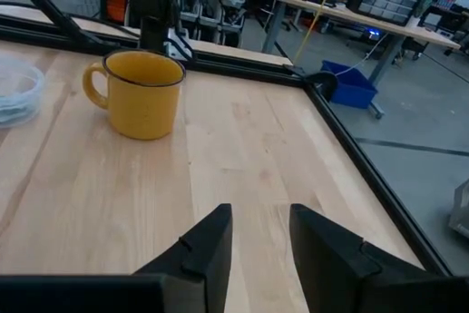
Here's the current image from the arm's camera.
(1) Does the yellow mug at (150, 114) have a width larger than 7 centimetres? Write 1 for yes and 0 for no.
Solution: 1
